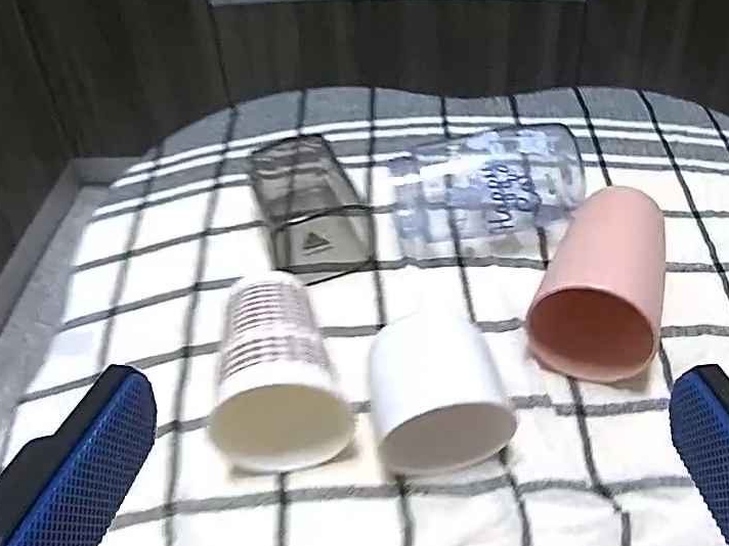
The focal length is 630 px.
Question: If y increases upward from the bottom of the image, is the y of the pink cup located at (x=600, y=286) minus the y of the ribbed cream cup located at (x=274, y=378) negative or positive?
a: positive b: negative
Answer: a

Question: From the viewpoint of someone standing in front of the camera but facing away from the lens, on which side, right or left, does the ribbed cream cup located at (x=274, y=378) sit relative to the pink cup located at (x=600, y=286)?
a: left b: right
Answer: a

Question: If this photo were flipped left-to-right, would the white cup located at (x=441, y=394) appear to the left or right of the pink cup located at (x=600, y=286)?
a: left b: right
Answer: b

